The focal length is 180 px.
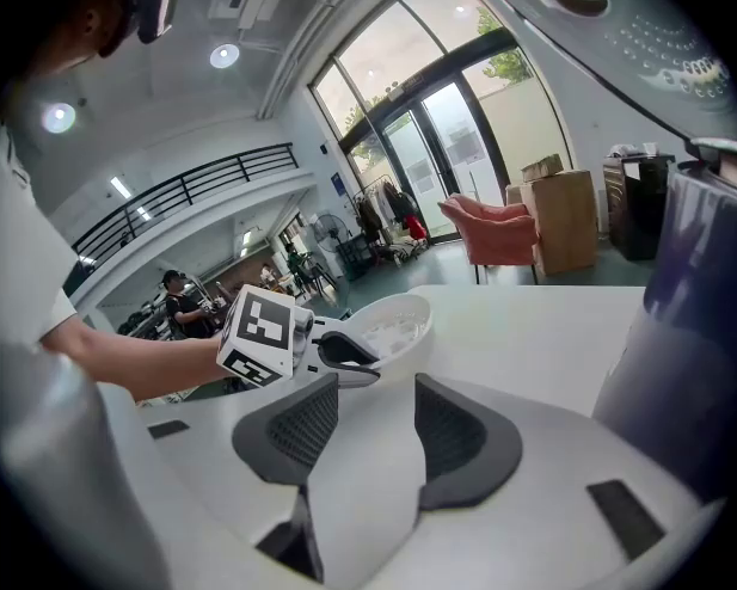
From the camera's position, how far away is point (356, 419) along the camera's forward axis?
236 mm

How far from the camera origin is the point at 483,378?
0.648 ft

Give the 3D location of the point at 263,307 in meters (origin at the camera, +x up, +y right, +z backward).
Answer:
(-0.014, -0.109, -0.173)

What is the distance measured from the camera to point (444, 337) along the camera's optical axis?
0.954 ft

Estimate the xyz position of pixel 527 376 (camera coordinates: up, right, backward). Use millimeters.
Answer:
(-101, 188, -163)

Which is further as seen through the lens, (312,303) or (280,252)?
(280,252)

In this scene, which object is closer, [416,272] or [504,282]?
[504,282]

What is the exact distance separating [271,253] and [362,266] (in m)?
3.71

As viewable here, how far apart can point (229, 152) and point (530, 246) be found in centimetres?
519.6

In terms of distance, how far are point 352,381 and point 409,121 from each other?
11.130 feet

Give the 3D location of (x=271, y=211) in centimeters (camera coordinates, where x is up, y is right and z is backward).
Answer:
(236.3, -280.8, -459.0)

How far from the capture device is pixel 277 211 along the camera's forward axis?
4.85m

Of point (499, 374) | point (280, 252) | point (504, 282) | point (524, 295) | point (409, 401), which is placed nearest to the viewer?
point (499, 374)

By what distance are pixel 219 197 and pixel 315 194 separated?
2179 millimetres

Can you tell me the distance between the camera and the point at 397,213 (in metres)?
2.68

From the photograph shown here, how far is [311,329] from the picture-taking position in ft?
0.75

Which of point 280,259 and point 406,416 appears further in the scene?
point 280,259

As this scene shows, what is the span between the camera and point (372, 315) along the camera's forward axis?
39.7 cm

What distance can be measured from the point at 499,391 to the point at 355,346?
19.5 centimetres

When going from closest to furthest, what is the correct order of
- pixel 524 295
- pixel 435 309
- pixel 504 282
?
pixel 524 295 < pixel 435 309 < pixel 504 282

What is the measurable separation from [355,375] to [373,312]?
0.617 ft

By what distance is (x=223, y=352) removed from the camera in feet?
0.47

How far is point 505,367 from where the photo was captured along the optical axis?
190 mm
